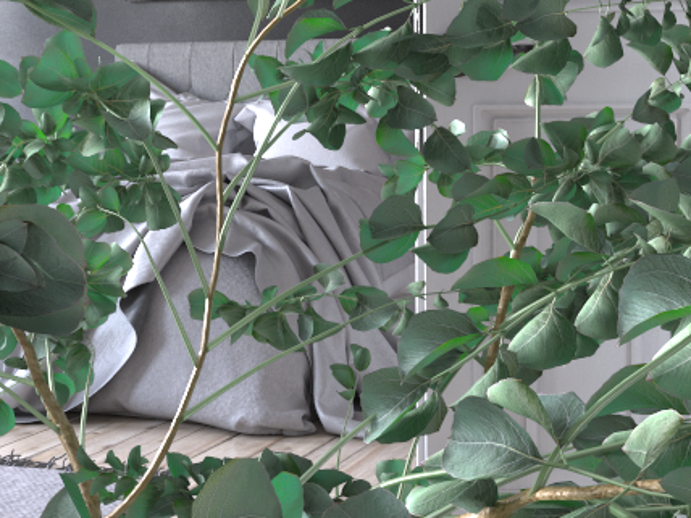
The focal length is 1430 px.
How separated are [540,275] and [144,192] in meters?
0.28

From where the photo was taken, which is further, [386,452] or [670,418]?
[386,452]

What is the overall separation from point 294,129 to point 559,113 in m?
3.98

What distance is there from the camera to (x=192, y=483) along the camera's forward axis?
11.6 feet

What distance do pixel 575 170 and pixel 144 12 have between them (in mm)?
6781

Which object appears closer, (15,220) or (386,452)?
(15,220)

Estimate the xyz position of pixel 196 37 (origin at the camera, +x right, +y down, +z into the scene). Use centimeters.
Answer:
(-75, -112, 728)

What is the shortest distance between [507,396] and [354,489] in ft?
0.98

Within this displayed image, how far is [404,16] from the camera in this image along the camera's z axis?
6.91 m

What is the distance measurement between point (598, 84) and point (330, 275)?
1.62m

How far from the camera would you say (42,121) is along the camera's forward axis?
101cm

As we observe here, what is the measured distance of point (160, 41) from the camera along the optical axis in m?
7.35

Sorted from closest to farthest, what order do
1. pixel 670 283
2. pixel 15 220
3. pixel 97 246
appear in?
pixel 15 220 < pixel 670 283 < pixel 97 246

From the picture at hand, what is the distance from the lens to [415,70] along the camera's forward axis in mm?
660

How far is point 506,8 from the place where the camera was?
24.7 inches

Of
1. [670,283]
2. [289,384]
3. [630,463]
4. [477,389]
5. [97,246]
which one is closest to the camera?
[670,283]

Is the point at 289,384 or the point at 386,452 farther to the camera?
the point at 289,384

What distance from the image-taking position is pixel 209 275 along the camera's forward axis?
14.1 ft

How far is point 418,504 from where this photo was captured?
44 centimetres

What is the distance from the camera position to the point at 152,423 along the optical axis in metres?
4.26

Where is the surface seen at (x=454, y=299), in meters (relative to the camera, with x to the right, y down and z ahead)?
(0.19, 0.07, 2.45)

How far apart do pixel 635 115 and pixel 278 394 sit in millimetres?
3302

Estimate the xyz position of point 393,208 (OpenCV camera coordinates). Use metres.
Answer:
(0.02, -0.03, 0.73)
